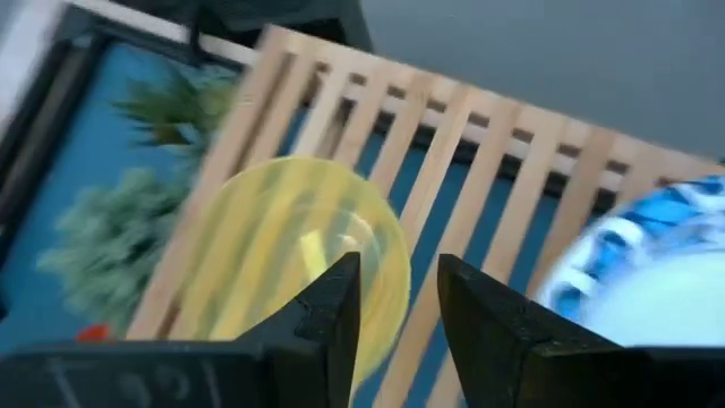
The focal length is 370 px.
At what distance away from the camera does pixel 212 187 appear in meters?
0.240

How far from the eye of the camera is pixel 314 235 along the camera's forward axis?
9.03 inches

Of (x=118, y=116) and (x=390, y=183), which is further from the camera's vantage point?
(x=118, y=116)

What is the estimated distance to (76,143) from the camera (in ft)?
1.250

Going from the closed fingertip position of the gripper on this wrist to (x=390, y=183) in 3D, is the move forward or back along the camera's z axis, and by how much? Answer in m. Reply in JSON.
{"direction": "forward", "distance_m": 0.111}

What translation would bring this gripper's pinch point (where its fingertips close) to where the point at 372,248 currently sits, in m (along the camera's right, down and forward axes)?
(-0.006, 0.007, 0.105)

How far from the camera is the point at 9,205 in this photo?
0.373 meters

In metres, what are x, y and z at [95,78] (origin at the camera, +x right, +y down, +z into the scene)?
(-0.290, -0.137, 0.394)

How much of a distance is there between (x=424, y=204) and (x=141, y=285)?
24.7 centimetres

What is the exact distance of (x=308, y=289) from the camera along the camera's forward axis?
0.080 m

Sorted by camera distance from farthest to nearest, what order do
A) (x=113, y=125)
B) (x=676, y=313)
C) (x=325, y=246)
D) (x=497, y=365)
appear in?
(x=113, y=125) > (x=325, y=246) > (x=676, y=313) > (x=497, y=365)

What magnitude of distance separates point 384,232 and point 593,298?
10.6cm

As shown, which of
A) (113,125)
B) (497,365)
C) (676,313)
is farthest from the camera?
(113,125)

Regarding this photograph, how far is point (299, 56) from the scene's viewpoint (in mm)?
242

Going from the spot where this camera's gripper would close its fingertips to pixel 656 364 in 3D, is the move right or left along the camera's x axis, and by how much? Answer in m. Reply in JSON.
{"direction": "right", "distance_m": 0.019}

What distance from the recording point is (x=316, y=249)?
8.92 inches

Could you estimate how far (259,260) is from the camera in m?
0.235

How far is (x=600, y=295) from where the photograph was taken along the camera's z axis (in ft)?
0.539

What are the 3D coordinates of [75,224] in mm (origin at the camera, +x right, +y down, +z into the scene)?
(-231, 16, 291)

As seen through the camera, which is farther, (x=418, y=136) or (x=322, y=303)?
(x=418, y=136)

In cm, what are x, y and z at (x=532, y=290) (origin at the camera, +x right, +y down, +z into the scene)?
(8.1, 4.1, 17.6)

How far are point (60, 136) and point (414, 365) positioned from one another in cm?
42.8

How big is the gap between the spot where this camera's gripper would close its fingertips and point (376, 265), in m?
0.100

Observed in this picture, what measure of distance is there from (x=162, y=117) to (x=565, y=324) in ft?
1.230

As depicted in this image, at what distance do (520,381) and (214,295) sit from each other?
0.213 m

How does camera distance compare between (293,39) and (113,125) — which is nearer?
(293,39)

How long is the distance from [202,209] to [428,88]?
0.163 meters
